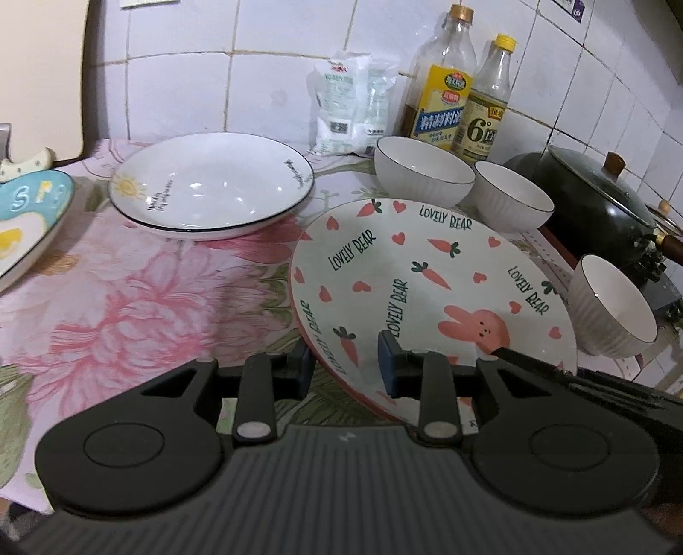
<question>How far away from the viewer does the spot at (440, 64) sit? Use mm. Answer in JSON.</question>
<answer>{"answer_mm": 352}</answer>
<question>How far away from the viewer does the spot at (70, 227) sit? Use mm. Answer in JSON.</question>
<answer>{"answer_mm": 221}</answer>
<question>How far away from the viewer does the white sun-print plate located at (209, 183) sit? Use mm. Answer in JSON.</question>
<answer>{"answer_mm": 300}</answer>
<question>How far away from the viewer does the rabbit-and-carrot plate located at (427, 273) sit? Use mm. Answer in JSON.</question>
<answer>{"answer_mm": 221}</answer>
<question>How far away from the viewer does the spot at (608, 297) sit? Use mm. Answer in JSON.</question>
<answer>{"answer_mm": 257}</answer>
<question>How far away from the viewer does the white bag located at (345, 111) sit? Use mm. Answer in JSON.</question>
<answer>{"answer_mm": 381}</answer>
